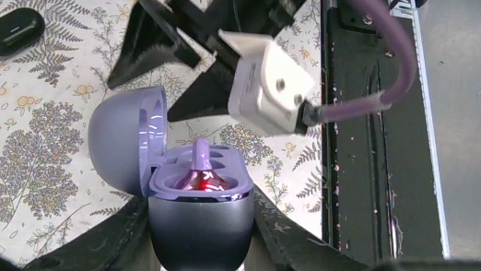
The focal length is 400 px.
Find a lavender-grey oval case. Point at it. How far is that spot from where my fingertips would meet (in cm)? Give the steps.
Where the fingertips would meet: pixel (202, 191), depth ≈ 14.9 cm
Lavender-grey oval case: pixel (126, 132), depth ≈ 9.7 cm
Forward = object depth - fingertip depth = 9.7 - 14.9 = -5.2 cm
Right of the fingertips ≈ -1.8 cm
Down from the fingertips ≈ -2.1 cm
Straight-line distance = √(forward² + right² + down²) = √((-5.2)² + (-1.8)² + (-2.1)²) = 5.9 cm
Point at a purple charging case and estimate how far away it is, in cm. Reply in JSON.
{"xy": [202, 220], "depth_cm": 9.4}
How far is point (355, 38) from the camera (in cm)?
51.0
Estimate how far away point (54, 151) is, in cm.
39.2
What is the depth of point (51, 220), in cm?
36.9
